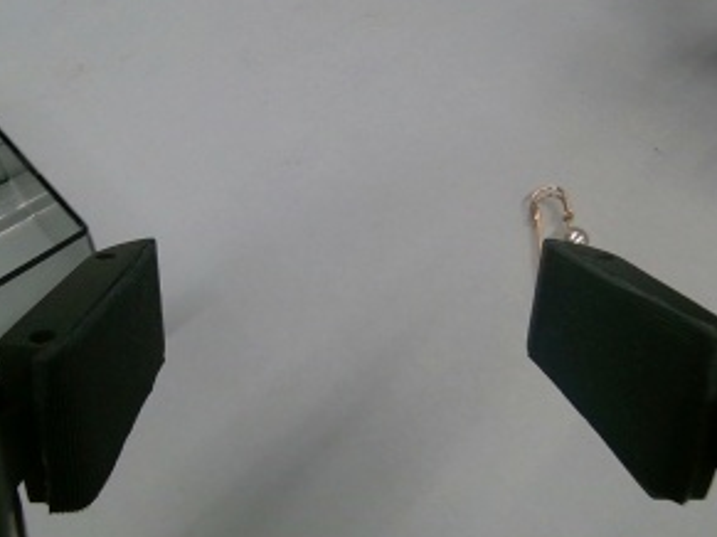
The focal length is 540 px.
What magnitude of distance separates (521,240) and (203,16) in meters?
0.180

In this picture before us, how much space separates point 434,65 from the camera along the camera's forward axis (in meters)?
0.263

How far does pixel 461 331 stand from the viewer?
19.0cm

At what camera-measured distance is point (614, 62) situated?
0.953 ft

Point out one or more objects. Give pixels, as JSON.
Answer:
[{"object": "bracelet", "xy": [550, 210]}]

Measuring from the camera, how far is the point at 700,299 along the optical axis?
0.218m

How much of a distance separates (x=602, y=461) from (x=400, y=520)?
0.229 ft

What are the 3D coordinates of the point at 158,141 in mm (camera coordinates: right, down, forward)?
(-80, -51, 207)

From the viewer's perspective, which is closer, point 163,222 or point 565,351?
point 565,351

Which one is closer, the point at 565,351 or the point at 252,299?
the point at 565,351

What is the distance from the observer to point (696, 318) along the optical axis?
2.97 inches

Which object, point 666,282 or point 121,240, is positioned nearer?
point 121,240

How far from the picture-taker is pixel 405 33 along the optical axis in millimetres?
272

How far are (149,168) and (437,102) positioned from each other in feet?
0.433

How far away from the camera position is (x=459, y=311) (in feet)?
0.636

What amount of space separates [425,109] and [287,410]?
0.150m

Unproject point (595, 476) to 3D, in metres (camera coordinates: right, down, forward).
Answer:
(0.074, 0.065, 0.173)

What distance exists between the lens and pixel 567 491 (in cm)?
16.9
